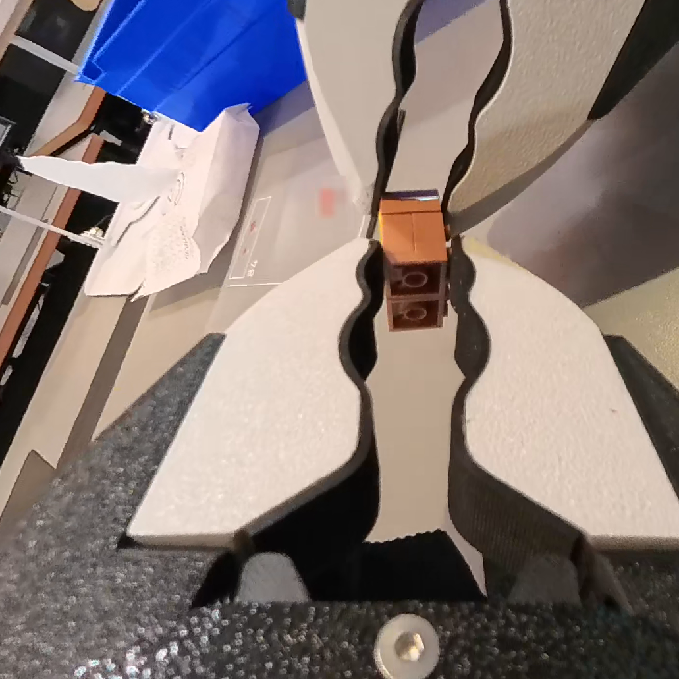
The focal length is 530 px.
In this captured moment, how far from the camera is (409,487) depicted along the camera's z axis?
189 mm

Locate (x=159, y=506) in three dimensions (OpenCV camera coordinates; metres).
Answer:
(-0.021, 0.020, 0.072)

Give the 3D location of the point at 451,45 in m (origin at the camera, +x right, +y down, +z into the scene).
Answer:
(0.057, -0.149, 0.247)

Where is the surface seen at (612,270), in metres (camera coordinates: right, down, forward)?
(0.085, -0.022, 0.152)

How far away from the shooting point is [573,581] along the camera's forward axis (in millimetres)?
57

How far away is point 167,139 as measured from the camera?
52.8cm

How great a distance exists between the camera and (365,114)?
4.84 inches

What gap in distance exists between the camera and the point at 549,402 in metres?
0.078

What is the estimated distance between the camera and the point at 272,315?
0.101 m

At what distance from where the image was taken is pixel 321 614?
5.5cm

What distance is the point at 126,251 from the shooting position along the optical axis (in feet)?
1.660

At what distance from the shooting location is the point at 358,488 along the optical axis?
75 millimetres
